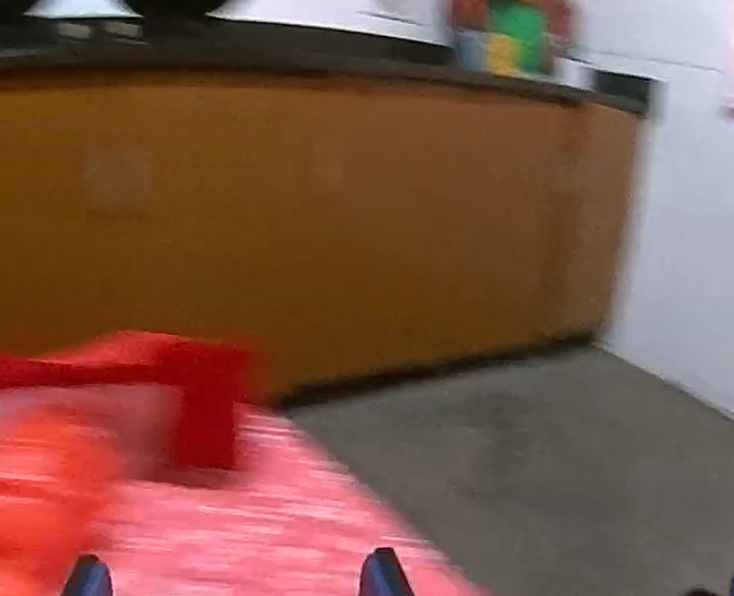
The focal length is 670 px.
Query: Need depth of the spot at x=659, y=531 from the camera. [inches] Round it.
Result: Looks like 46 inches.
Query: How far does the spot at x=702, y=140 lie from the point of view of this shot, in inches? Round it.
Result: It's 68 inches away.
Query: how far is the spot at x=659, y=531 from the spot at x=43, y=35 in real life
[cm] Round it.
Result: Roughly 153 centimeters.
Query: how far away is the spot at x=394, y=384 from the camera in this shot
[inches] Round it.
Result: Looks like 64 inches.
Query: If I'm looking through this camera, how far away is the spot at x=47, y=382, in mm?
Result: It's 314 millimeters away.
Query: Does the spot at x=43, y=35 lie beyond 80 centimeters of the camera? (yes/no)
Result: Yes
